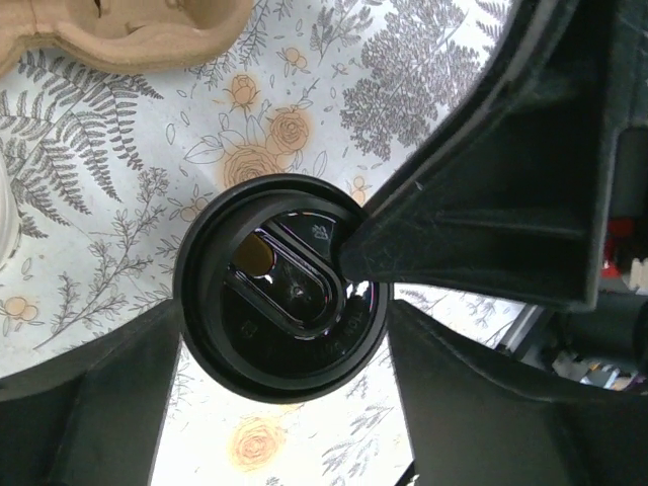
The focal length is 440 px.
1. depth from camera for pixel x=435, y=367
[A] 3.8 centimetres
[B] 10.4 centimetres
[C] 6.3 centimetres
B
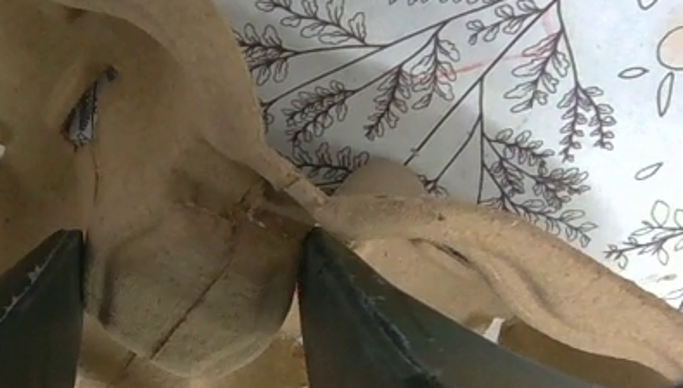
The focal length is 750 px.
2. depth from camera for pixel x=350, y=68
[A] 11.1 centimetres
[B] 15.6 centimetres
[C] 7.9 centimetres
B
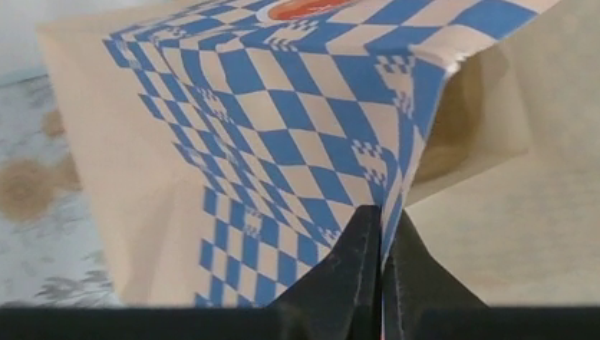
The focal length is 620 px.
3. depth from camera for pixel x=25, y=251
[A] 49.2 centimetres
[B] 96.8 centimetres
A
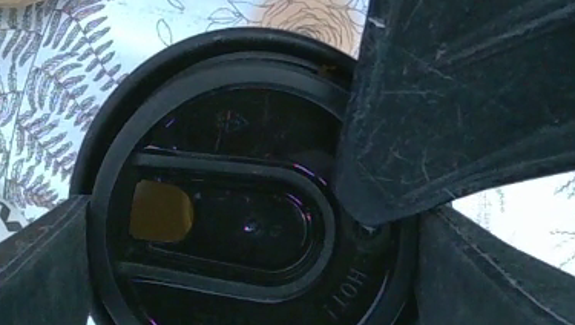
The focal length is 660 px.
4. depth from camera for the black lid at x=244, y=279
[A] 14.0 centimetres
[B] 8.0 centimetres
A
